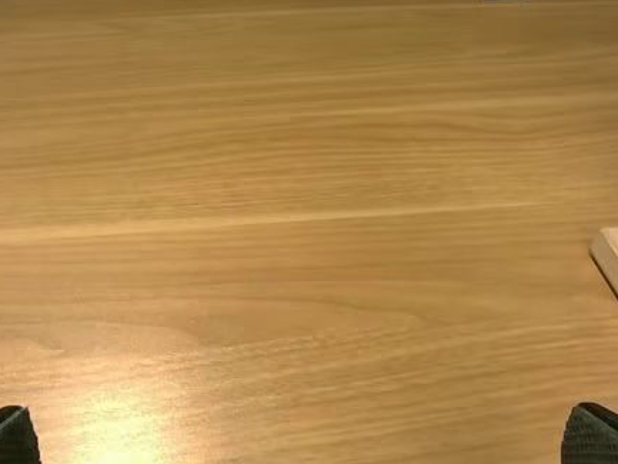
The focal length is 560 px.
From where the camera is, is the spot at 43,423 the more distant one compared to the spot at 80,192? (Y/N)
N
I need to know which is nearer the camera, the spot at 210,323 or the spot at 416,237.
spot at 210,323
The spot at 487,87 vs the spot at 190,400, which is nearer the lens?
spot at 190,400
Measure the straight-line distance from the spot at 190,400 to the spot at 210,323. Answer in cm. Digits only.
4.0
